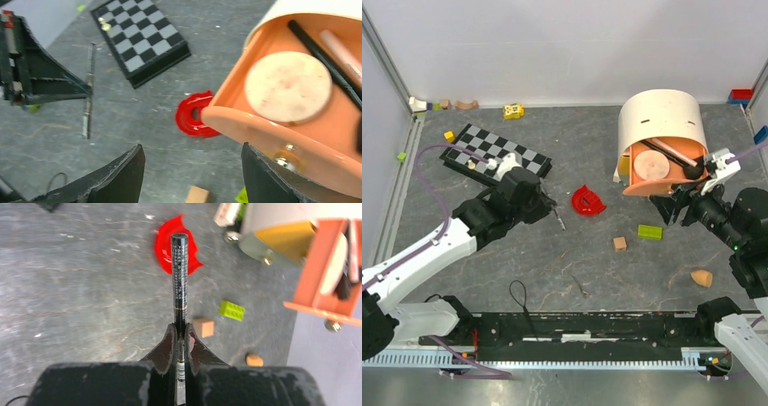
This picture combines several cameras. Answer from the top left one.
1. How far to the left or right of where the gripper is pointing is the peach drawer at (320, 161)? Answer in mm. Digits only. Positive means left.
-98
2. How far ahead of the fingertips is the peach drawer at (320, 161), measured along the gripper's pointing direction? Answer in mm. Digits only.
15
